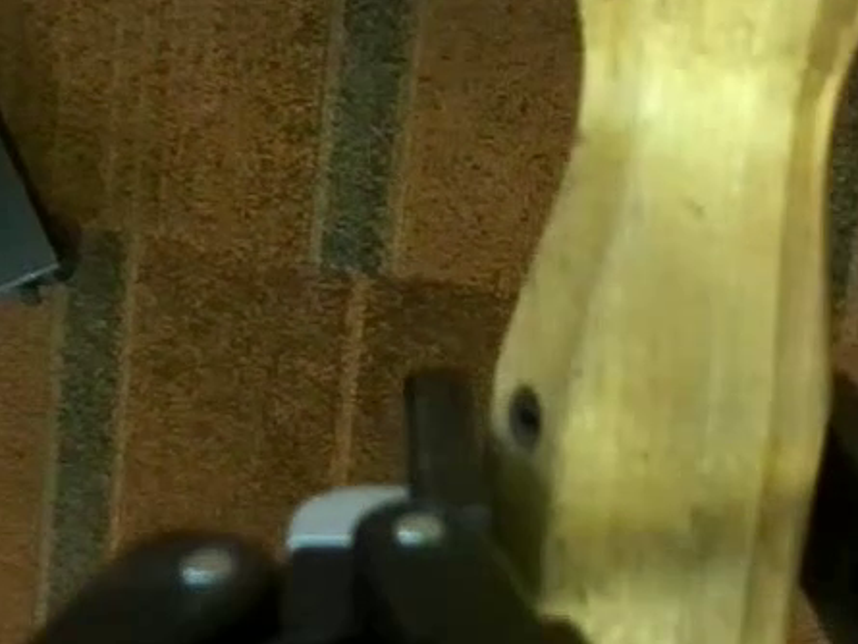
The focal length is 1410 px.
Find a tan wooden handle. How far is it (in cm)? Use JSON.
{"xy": [712, 89], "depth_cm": 13.8}
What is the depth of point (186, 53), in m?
1.021
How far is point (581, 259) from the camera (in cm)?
14.6
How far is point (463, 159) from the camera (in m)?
0.991
